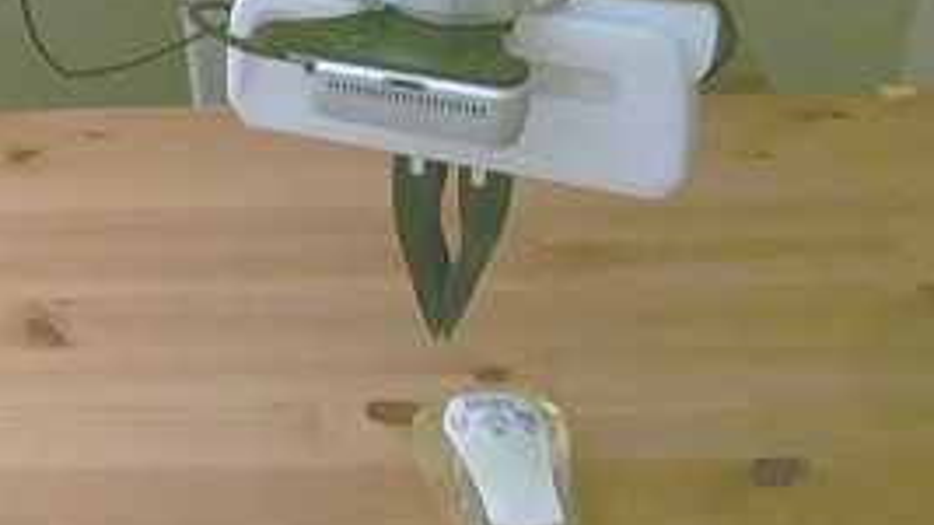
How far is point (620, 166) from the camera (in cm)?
55.3
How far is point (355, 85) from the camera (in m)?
0.582
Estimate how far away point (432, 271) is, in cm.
62.2
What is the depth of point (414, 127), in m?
0.580
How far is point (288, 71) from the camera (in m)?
0.591
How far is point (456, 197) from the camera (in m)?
0.598
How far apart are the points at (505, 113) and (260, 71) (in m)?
0.109
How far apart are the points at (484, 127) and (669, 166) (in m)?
0.076
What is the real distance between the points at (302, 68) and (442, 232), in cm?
9.6
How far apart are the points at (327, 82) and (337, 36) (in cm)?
2.1
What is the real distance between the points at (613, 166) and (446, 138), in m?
0.071
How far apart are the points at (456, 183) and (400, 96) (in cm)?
4.8
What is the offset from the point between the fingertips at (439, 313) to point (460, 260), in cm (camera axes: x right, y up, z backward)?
0.7, 2.6, 3.2
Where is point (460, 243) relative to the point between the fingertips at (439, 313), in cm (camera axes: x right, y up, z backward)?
0.6, 3.4, 3.7
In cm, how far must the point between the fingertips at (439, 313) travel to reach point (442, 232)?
5.3
